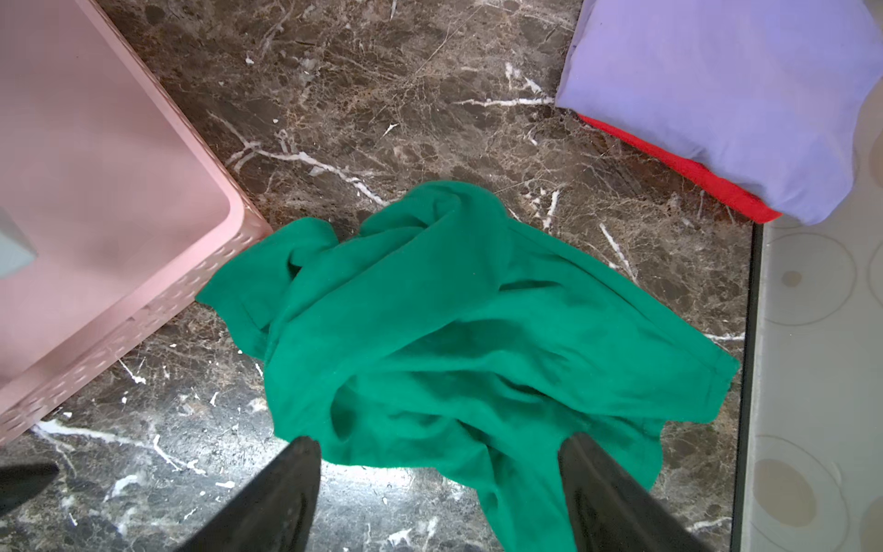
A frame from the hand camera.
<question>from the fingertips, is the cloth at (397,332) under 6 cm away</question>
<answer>No.</answer>
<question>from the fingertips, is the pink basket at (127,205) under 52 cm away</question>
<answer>Yes.</answer>
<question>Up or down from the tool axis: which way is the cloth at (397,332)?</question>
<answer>Down.</answer>
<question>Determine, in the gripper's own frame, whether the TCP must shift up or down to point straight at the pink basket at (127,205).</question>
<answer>Up.</answer>
